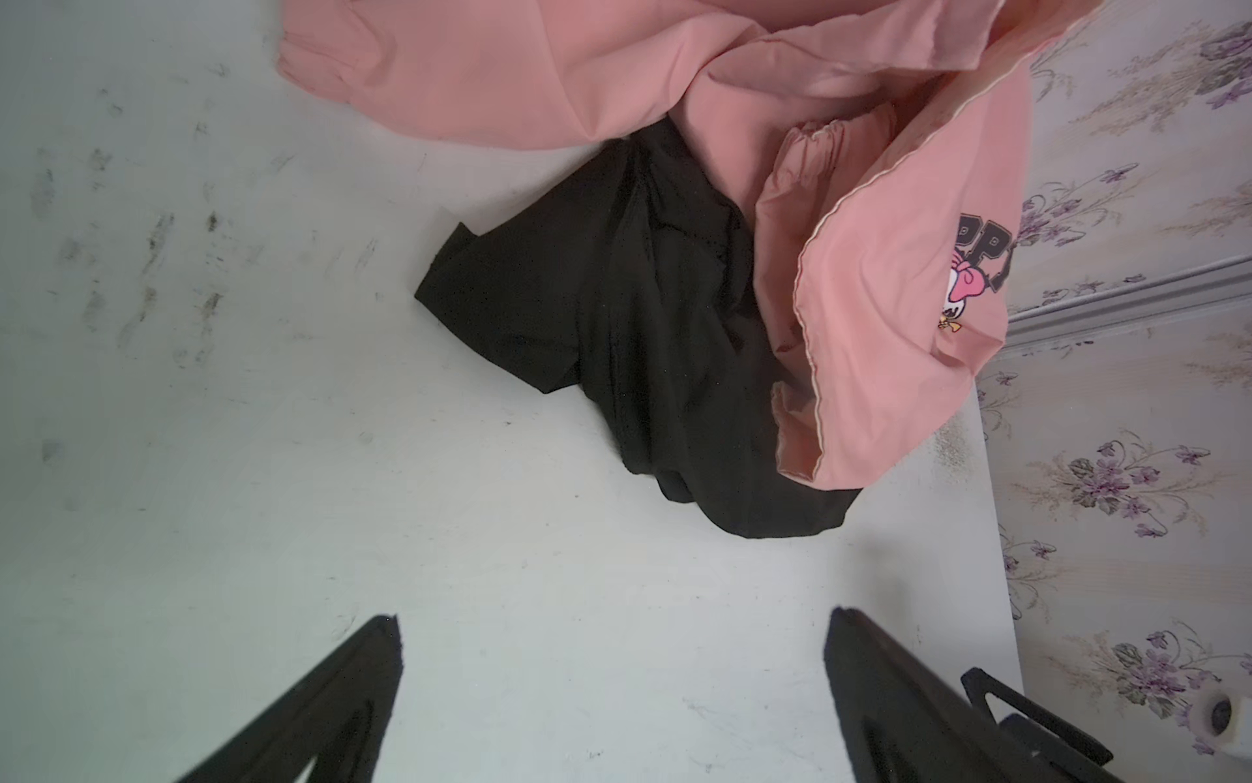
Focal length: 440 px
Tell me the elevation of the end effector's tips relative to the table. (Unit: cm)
Approx. 10.7 centimeters.

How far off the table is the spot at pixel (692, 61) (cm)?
Approx. 6.7 centimeters.

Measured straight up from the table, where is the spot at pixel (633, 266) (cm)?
Approx. 3.4 centimeters.

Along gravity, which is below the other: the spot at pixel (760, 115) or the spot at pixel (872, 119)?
The spot at pixel (760, 115).

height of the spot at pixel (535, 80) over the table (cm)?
Approx. 4.4 centimeters.

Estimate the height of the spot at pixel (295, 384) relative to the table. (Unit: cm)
Approx. 0.0 centimeters.

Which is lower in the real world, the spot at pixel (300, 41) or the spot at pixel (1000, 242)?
The spot at pixel (300, 41).

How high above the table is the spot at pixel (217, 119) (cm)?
Approx. 0.0 centimeters.

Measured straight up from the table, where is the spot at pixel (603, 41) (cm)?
Approx. 3.9 centimeters.

